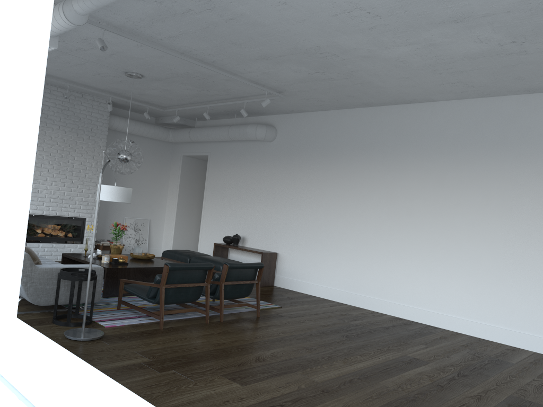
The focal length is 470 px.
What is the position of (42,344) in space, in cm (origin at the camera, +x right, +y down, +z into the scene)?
(-112, 69, 229)

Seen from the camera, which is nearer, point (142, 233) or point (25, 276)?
point (25, 276)

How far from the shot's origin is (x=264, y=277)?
8.46m

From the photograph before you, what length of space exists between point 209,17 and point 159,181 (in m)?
6.78

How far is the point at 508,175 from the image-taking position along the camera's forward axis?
6135mm

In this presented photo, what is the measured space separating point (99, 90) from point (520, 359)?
785cm

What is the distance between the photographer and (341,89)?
682 cm

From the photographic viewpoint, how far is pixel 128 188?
607cm

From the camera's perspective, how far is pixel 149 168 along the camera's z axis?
10.8 metres

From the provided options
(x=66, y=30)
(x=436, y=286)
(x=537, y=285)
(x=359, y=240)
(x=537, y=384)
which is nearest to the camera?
(x=66, y=30)

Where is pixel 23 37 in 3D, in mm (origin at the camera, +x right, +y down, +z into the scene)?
(-1388, -928, 2632)

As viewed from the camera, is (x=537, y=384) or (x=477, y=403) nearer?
(x=477, y=403)

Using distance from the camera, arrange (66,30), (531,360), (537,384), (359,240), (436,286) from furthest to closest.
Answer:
1. (359,240)
2. (436,286)
3. (531,360)
4. (537,384)
5. (66,30)

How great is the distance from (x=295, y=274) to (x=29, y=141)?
6201mm

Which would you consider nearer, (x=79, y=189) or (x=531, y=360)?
(x=531, y=360)

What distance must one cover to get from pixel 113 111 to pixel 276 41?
6010 millimetres

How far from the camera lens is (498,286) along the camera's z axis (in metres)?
6.10

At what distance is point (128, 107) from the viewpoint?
9.93 meters

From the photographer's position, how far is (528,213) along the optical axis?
19.5ft

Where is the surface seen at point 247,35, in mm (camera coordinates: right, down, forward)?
(-261, -1818, 5093)

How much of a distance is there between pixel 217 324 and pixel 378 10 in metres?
3.68

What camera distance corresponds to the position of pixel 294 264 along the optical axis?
8427mm

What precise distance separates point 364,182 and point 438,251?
1633 millimetres
